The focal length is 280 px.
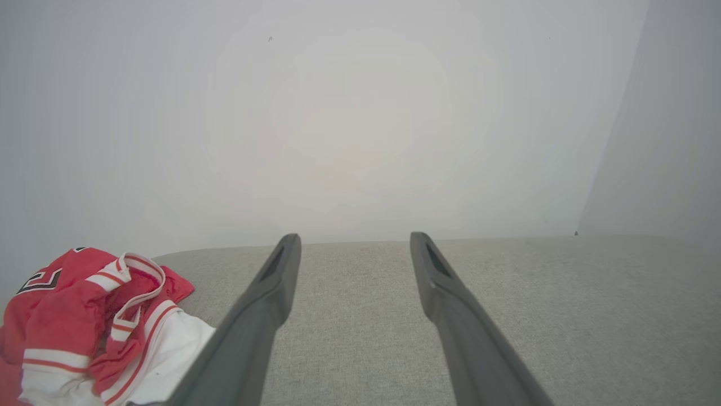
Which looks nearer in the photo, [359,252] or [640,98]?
[359,252]

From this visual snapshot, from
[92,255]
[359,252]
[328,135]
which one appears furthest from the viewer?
[328,135]

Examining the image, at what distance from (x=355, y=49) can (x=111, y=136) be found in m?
0.49

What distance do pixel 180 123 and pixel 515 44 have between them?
26.26 inches

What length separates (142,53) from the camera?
1.537 ft

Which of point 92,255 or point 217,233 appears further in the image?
point 217,233

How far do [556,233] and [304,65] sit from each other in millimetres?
741

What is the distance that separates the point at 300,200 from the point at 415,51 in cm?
37.9

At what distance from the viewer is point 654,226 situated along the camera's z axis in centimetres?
57.0

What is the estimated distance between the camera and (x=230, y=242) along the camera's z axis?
630 mm

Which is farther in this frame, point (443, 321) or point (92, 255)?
point (92, 255)

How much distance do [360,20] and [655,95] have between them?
631mm

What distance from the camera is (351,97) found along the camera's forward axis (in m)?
0.54

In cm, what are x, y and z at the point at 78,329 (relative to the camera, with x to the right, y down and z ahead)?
(-23.0, 11.0, 21.3)

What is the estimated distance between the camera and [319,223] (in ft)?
2.09

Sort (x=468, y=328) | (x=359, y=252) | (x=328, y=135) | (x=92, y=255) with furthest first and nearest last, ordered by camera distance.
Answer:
(x=328, y=135) > (x=359, y=252) > (x=92, y=255) > (x=468, y=328)

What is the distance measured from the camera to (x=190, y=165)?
55.5cm

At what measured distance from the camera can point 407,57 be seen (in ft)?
1.71

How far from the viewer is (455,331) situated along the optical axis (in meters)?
0.07

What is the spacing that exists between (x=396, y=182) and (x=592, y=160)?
489mm

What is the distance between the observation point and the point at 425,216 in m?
0.66

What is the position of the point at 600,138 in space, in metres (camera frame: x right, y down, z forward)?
(0.572, -0.135, 0.636)

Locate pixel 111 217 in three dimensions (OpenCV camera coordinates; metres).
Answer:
(-0.536, 0.048, 0.581)
